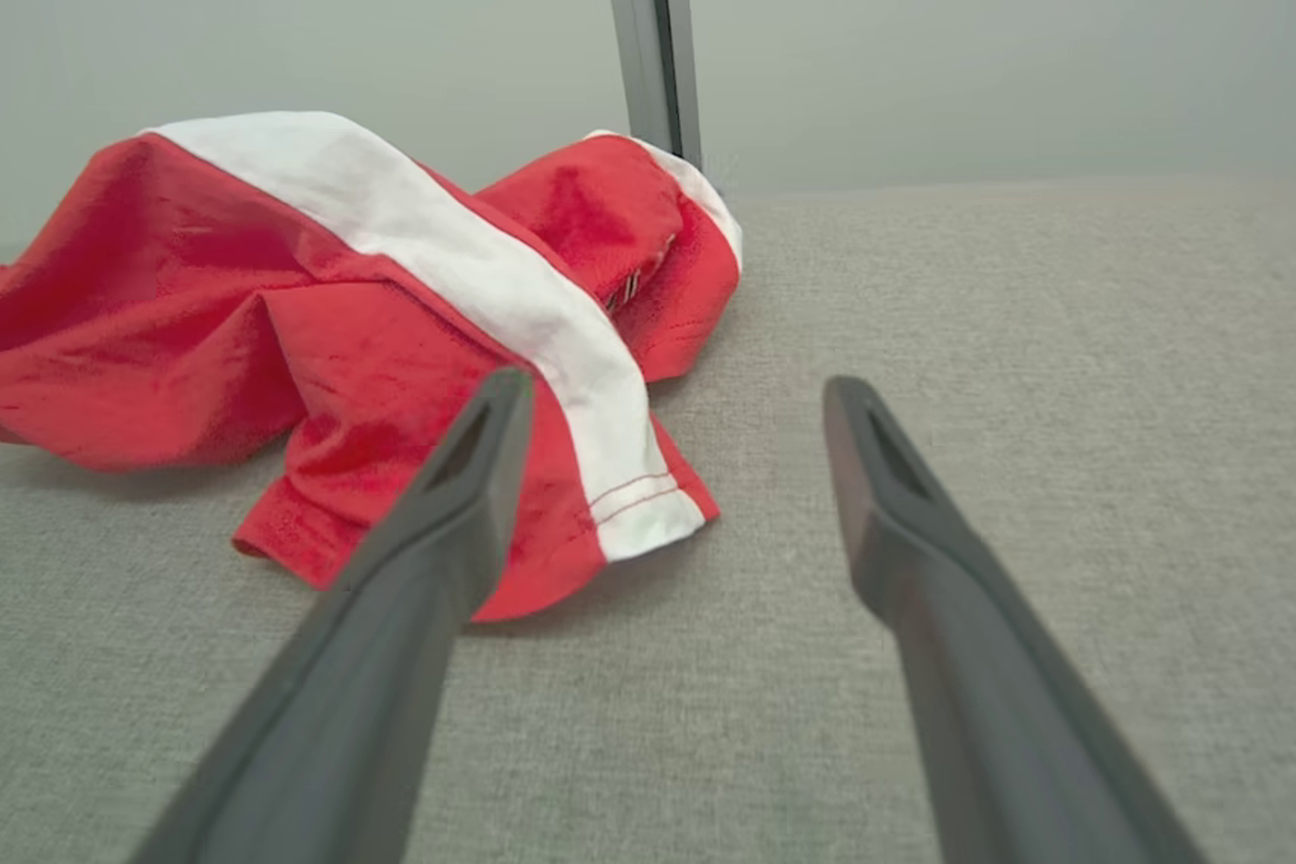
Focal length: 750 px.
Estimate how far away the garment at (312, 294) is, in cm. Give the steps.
True size ≈ 13.6 cm
Edges: (292, 569), (326, 114)
Size in pixels = √((326 - 292)² + (569 - 114)²) = 456 px
Distance from the camera = focal length × true size / size in pixels = 750 × 13.6 / 456 = 22.4 cm
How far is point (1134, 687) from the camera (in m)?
0.16
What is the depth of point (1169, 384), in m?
0.24
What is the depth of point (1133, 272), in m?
0.30
